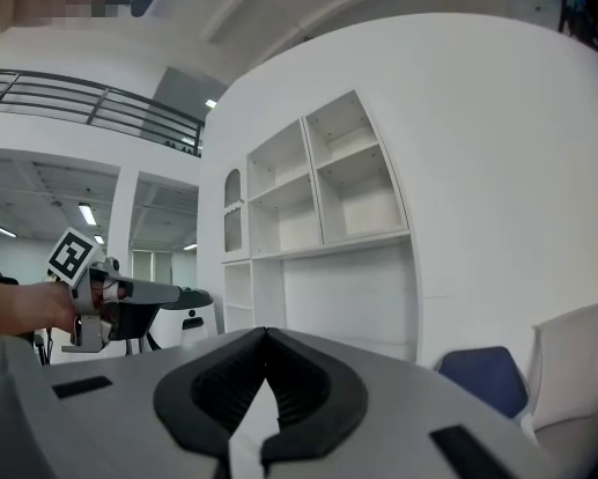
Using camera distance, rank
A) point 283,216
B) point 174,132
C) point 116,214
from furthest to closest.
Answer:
point 174,132
point 116,214
point 283,216

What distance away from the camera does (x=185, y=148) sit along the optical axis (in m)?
2.251

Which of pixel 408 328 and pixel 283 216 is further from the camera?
pixel 283 216

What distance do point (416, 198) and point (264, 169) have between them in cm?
89.9

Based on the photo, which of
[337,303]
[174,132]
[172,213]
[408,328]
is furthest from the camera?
[172,213]

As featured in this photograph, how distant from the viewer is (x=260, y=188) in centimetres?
105.3

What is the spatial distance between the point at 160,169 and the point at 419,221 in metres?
2.550

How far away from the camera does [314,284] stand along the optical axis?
37.13 inches

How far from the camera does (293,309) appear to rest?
0.998 m

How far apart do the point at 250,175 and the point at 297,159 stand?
0.331 m

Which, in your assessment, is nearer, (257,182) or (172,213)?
(257,182)

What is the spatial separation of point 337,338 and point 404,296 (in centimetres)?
38.2

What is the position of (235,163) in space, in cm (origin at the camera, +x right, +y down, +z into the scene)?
(-41.1, -51.2, 106.2)

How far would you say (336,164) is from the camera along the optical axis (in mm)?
690

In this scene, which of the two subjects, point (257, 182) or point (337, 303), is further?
point (257, 182)

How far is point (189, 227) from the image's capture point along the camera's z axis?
385.5 centimetres

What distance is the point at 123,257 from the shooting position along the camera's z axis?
1221mm

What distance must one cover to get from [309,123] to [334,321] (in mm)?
1004

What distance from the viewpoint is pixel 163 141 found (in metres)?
2.004

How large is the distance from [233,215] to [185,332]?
0.901m

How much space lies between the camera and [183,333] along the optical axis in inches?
37.82

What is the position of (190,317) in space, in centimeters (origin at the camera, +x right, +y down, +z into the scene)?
(-76.7, 56.8, 103.3)

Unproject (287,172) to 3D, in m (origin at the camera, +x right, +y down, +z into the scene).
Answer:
(-0.070, -0.446, 1.134)
